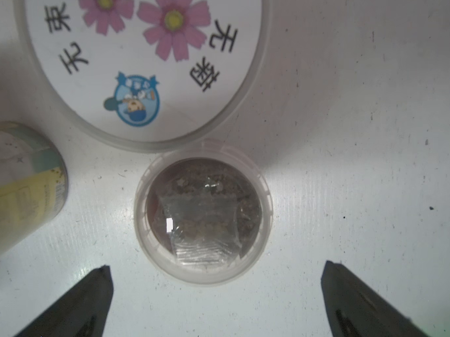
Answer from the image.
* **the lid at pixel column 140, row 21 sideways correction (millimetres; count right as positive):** -20
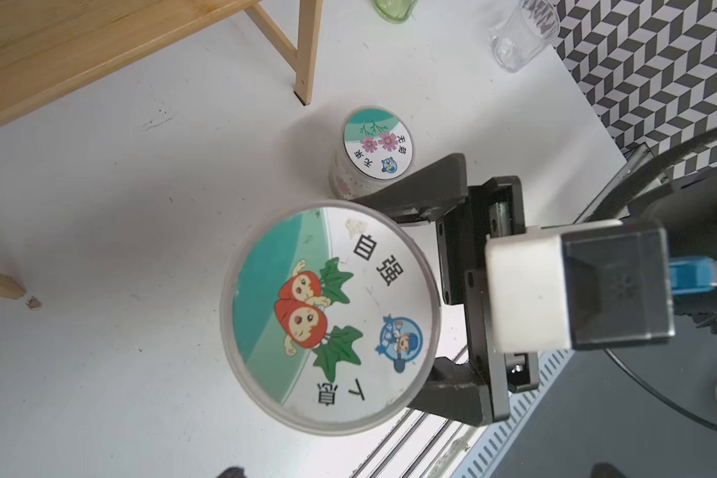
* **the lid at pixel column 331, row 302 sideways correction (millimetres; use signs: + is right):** -29
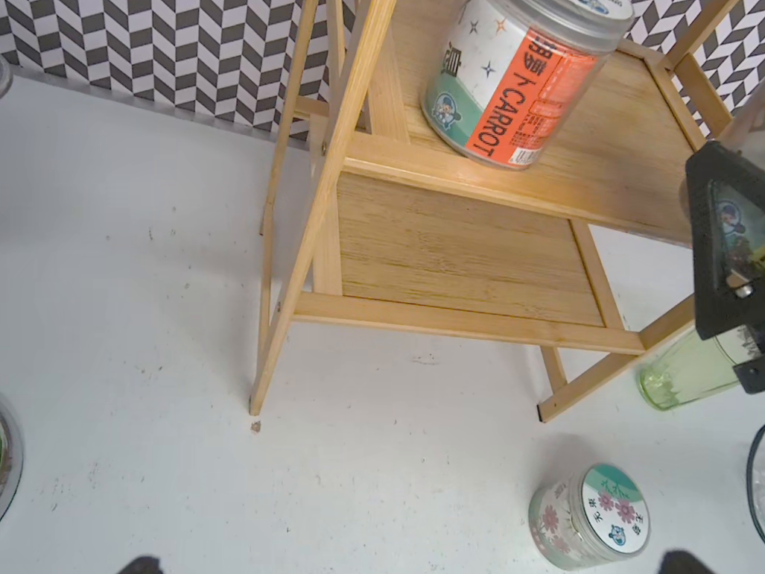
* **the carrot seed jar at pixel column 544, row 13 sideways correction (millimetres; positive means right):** +70
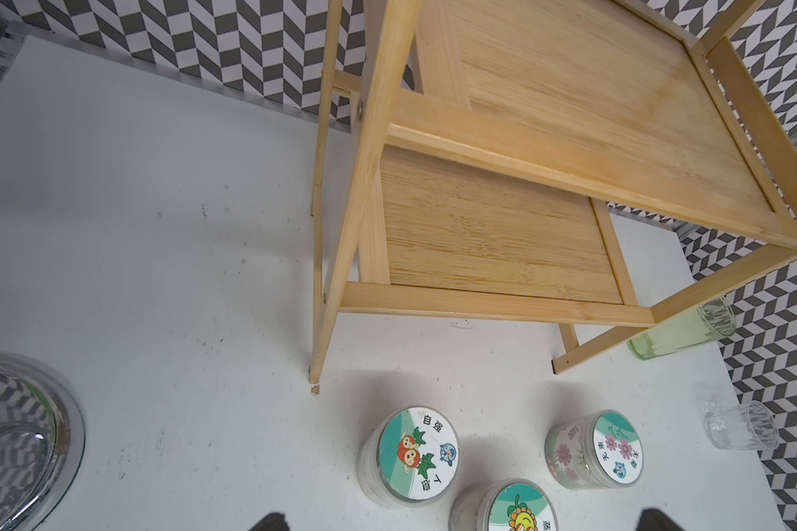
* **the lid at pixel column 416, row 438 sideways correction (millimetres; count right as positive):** -27
